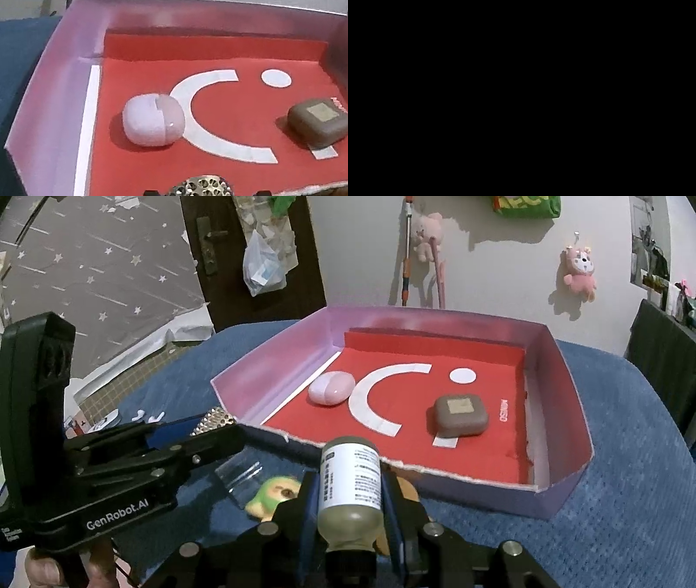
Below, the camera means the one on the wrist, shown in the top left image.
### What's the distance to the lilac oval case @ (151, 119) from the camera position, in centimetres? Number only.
23.9

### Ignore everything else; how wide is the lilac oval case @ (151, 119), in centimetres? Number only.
4.6

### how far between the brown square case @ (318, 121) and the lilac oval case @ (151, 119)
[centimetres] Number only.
13.4

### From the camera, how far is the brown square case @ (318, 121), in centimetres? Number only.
26.8

